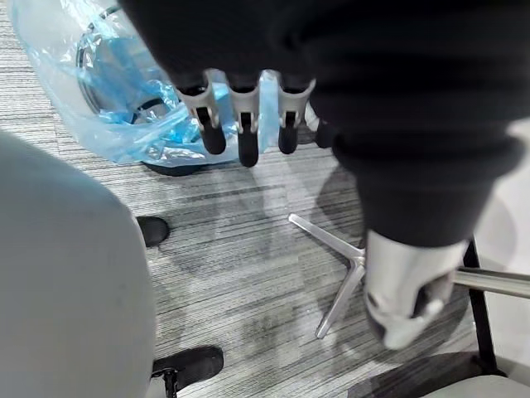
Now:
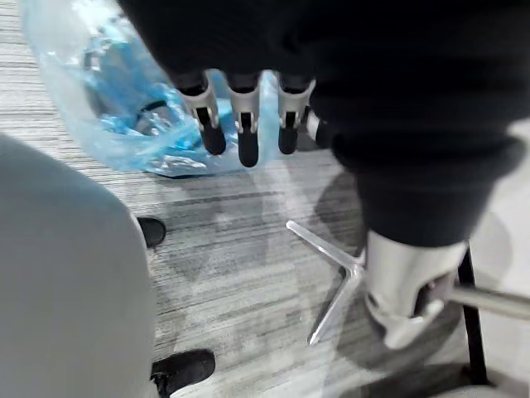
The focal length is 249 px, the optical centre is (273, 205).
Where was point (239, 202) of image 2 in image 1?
[241, 198]
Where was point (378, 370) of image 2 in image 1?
[386, 361]
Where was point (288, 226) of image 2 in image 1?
[291, 220]
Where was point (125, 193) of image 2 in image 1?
[126, 193]
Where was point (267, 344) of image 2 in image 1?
[275, 338]
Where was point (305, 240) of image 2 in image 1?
[309, 232]
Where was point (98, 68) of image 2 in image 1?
[91, 64]
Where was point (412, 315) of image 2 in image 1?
on the gripper
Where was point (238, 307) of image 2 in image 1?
[243, 302]
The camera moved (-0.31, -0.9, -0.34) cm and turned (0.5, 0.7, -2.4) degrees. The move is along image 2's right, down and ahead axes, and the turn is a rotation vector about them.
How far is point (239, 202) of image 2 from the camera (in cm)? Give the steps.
Same point in image 1: (241, 198)
Lens distortion: small
Without the rotation = (241, 198) rotated by (-0.5, -0.7, 2.4) degrees = (238, 199)
Shift in y = 199 - 202 = -3 px, too small to triangulate
Estimated depth ≈ 61.1 cm
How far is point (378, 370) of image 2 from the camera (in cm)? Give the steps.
Same point in image 1: (386, 361)
Lens distortion: small
Without the rotation = (386, 361) rotated by (-0.5, -0.7, 2.4) degrees = (376, 368)
Shift in x = 376 - 378 = -2 px, too small to triangulate
Estimated depth ≈ 72.1 cm
